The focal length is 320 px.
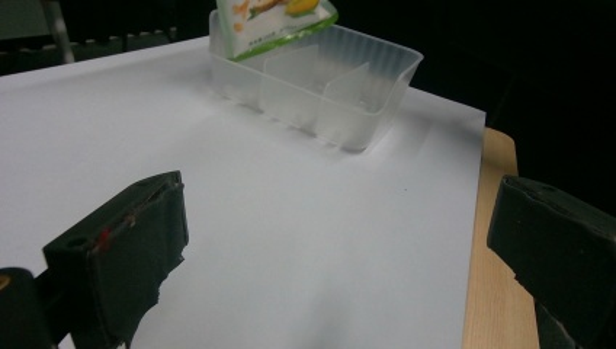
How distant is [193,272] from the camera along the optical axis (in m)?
0.200

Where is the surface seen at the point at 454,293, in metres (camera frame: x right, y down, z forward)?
(0.104, 0.084, 0.223)

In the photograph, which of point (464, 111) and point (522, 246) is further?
point (464, 111)

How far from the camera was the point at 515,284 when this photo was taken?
0.244 m

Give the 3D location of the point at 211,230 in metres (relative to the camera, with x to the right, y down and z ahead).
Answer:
(-0.070, 0.040, 0.229)

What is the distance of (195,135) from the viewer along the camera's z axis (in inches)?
12.61

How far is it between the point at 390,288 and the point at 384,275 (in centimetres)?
1.0

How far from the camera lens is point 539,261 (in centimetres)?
7.3

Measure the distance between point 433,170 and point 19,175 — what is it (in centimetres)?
37.5

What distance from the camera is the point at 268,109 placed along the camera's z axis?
0.370 m

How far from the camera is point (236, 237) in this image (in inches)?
8.99

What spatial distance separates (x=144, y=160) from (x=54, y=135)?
0.087m

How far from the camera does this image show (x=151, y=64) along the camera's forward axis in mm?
439

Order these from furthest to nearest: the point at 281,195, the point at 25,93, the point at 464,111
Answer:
1. the point at 464,111
2. the point at 25,93
3. the point at 281,195

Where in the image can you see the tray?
(327, 83)

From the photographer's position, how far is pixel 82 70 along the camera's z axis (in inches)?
15.30

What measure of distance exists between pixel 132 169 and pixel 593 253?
0.288 m
